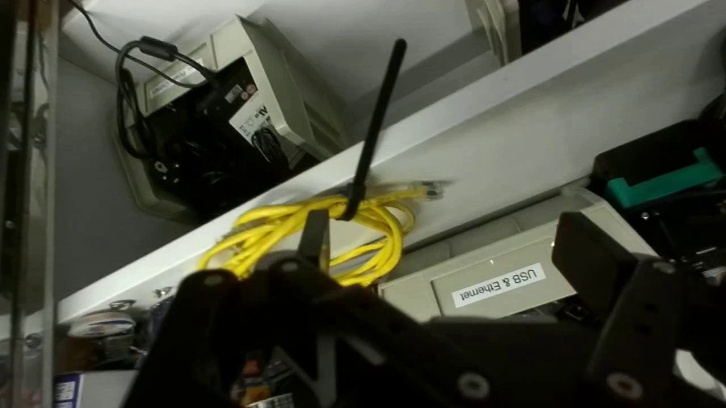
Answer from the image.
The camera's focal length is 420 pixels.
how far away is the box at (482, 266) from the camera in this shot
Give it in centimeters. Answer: 31.6 cm
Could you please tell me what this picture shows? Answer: A robot gripper is near a coiled yellow cable with a black tie, in front of white shelving that holds beige bins of cables and other items.
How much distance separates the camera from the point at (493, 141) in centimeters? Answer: 24.1 cm
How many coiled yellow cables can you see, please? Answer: One
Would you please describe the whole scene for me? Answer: The view is tilted and looks past a dark gripper towards white shelves. A bundled yellow cable with a black tie is in front of a shelf edge, and beige bins sit on the shelves with dark cables and other items in them. Some assorted objects are also visible near the lower left.
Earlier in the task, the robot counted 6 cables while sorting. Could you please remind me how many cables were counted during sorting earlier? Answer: 6 cables
